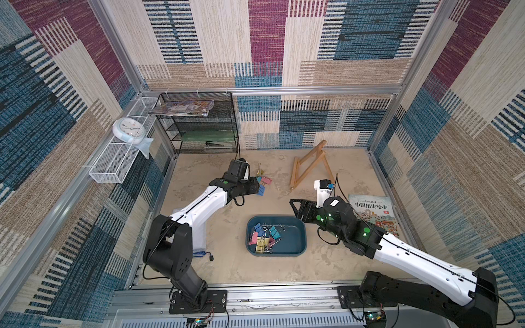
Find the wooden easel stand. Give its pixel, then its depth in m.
(294, 181), 1.026 m
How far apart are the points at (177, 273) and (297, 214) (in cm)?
36.8
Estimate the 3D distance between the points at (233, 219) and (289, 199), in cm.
28.1
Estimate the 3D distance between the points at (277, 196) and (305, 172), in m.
0.186
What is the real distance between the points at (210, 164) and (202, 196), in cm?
61.4
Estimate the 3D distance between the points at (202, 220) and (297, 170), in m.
0.641
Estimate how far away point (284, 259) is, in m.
0.842
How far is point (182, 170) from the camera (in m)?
1.147
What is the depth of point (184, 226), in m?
0.465
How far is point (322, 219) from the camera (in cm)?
61.9
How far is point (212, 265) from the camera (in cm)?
83.6
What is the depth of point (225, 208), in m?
0.994
